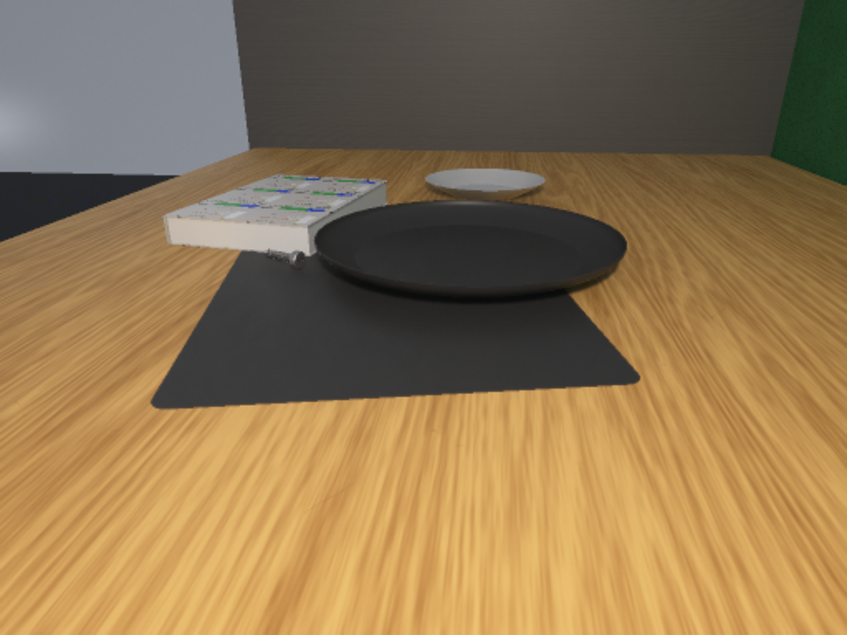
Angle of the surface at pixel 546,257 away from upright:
90 degrees
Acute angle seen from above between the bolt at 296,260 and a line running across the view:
32 degrees
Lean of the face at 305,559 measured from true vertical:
90 degrees
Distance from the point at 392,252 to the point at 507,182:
34 cm
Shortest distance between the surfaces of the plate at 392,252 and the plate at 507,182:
7 cm
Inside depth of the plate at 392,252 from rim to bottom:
2 cm
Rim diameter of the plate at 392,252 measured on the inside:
27 cm
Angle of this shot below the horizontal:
24 degrees
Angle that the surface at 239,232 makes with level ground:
90 degrees
